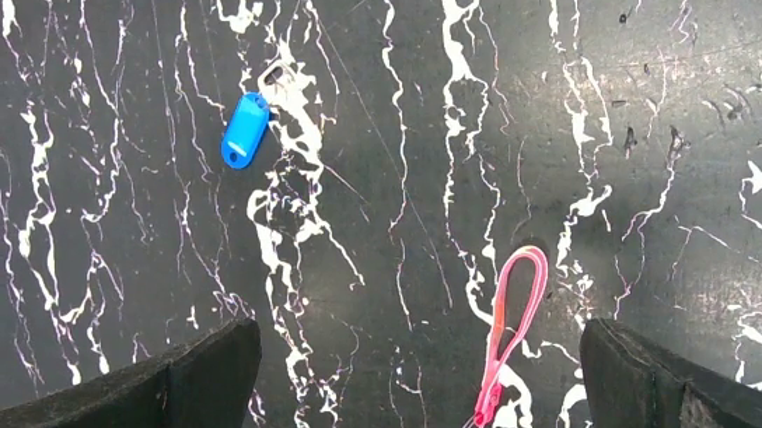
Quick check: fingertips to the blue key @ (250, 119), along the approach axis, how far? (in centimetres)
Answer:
19.3 cm
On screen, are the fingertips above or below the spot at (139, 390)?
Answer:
above
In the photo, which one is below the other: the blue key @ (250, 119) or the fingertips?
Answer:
the fingertips
